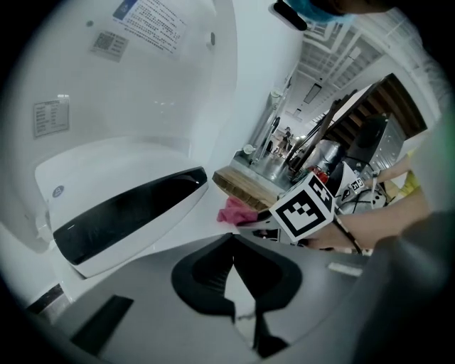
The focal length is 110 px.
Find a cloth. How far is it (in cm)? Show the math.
Position in the image: (234, 211)
Opposite edges: (222, 208), (258, 216)
Apparent size = sqrt((258 - 222)^2 + (216 - 208)^2) = 37 px
True size: about 8.6 cm
Distance = focal length * true size / apparent size = 110 * 8.6 / 37 = 25.6 cm
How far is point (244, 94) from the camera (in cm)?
62.1
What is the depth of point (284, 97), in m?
1.01
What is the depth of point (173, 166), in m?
0.21
